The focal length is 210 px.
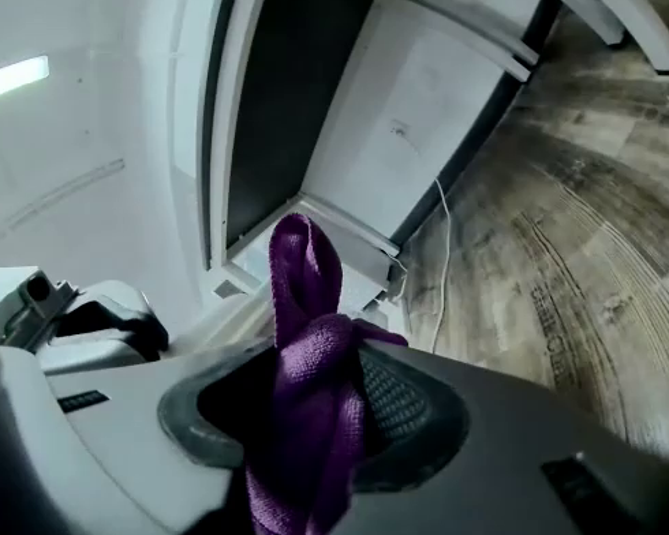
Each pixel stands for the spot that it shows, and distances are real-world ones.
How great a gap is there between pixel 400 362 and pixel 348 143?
1.115 meters

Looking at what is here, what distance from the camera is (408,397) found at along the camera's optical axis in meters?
0.067

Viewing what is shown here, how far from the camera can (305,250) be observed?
10.5 centimetres

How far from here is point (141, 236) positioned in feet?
8.425

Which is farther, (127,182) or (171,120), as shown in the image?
(127,182)

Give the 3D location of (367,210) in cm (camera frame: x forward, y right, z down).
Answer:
(119.1, 20.2, -33.2)

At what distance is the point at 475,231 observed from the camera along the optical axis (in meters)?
0.590

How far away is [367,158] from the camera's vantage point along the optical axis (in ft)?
3.245

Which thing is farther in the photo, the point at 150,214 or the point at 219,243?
the point at 150,214

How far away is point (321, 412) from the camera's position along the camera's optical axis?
0.289ft

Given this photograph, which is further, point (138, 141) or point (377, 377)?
point (138, 141)

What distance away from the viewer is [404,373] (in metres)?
0.072

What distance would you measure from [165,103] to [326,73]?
1.571 metres

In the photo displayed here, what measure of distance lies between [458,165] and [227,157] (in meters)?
0.999

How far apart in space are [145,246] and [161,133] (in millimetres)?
2330

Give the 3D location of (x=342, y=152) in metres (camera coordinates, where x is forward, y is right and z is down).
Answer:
(1.000, 0.050, -0.613)

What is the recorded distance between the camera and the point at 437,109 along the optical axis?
0.733 m

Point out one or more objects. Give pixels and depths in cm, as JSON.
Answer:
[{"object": "cloth", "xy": [309, 365], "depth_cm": 8.4}]
